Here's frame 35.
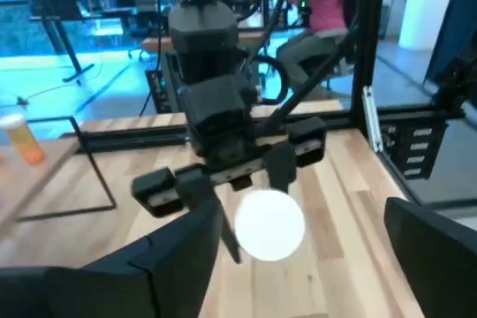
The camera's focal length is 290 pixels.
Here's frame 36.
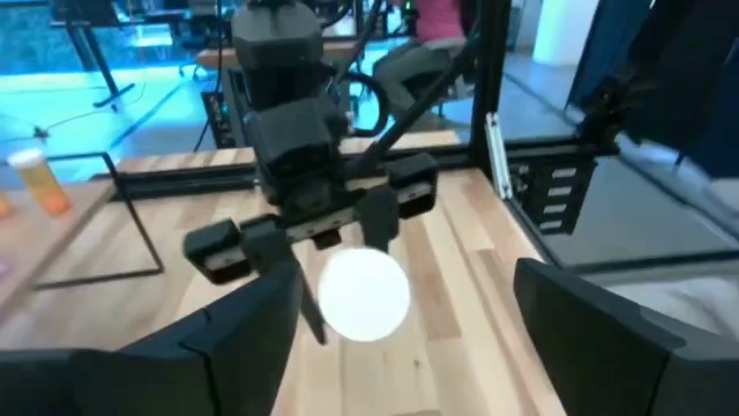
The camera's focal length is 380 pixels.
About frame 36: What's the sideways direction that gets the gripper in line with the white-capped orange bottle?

left

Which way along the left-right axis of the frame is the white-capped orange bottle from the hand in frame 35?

left

